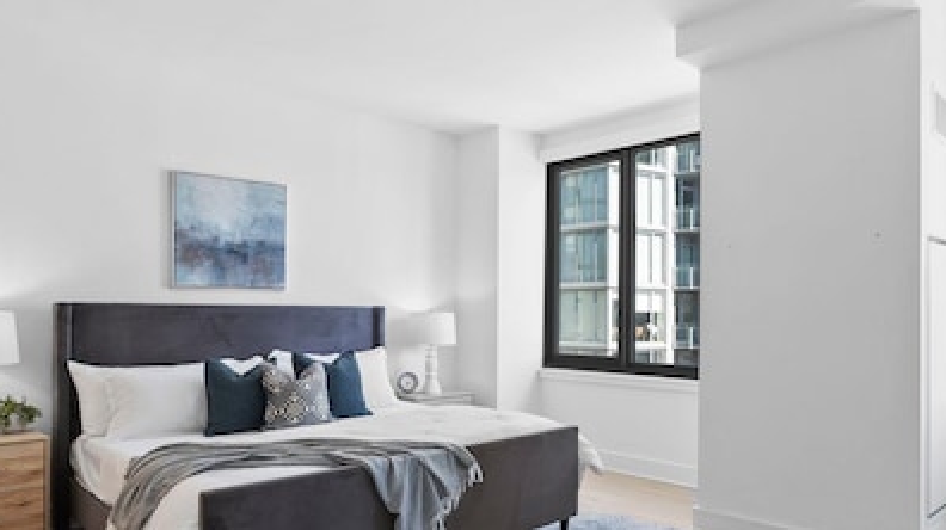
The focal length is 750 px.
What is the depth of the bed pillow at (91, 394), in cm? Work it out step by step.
Edge pixels: (87, 364), (91, 436)
True span ≈ 36.0 cm
Apparent span = √((91 - 87)² + (436 - 364)²) = 72 px
Depth = focal length × true span / apparent span = 750 × 36.0 / 72 = 375.0 cm
